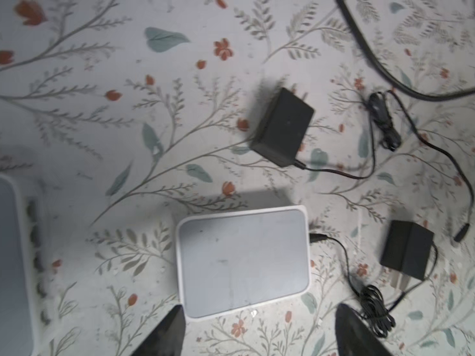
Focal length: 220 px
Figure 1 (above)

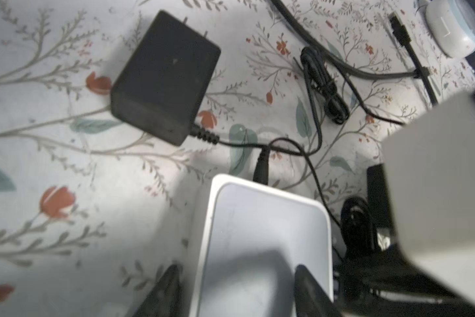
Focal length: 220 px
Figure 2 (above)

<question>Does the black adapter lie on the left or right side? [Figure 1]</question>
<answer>right</answer>
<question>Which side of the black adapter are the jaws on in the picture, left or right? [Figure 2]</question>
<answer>right</answer>
